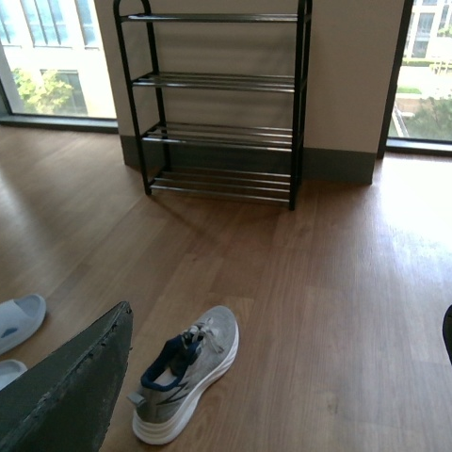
Q: What's the camera's distance to the grey sneaker, in meters? Answer in JSON.
A: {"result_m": 0.601}
Q: What does the grey sneaker measure across, in meters? Answer in JSON.
A: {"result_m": 0.095}
Q: Estimate the actual length of the grey sneaker. Use meters. Answer in JSON.
A: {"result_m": 0.255}
